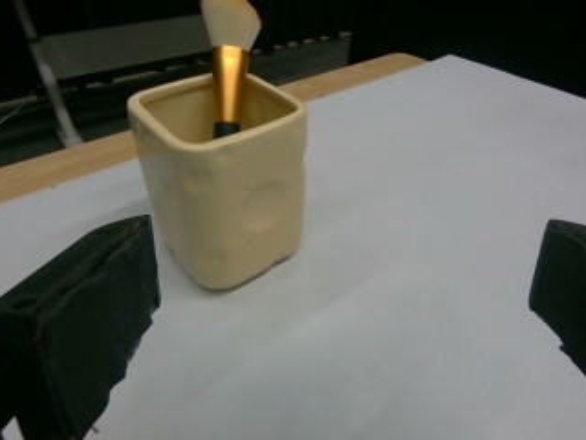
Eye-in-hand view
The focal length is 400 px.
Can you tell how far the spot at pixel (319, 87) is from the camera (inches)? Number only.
22.5
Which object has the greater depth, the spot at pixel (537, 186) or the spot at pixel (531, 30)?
spot at pixel (531, 30)
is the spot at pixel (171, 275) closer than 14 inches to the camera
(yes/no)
yes
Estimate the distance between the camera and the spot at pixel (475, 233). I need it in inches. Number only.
12.3
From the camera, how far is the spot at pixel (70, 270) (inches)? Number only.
2.7
